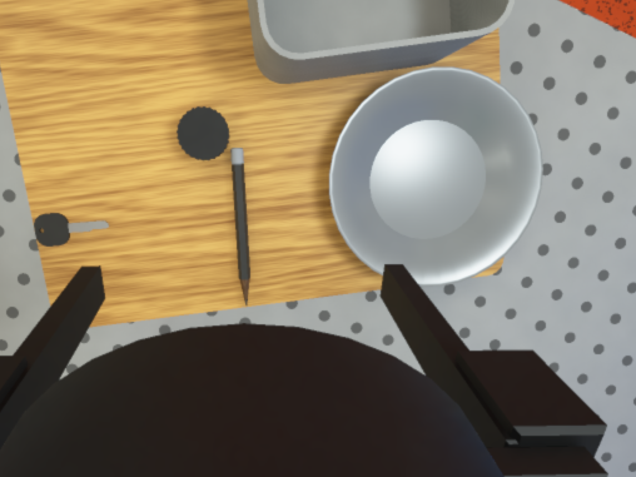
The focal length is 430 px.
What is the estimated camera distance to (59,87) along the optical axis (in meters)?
0.317

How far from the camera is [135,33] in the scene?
12.74 inches

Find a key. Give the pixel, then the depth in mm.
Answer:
(61,228), 330 mm

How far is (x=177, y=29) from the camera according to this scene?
330mm

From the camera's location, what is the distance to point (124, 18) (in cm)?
32.0

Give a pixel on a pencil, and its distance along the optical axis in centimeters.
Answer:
(241, 219), 35.3 centimeters

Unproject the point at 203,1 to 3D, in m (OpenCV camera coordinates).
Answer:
(-0.094, -0.186, 0.331)

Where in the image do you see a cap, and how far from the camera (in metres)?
(203, 133), 0.330 metres

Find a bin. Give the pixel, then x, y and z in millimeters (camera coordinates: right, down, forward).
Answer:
(371, 4), at (37, -186, 355)

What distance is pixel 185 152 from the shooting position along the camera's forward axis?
0.329 meters

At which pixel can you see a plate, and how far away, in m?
[436, 175], 0.387 m

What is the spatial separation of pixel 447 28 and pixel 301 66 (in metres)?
0.145

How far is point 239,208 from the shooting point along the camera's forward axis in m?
0.352

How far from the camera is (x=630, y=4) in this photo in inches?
44.36

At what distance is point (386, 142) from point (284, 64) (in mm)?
119

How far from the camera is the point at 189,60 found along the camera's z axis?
0.335 meters

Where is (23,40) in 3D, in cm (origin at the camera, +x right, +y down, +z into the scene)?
(-23.4, -15.5, 30.7)
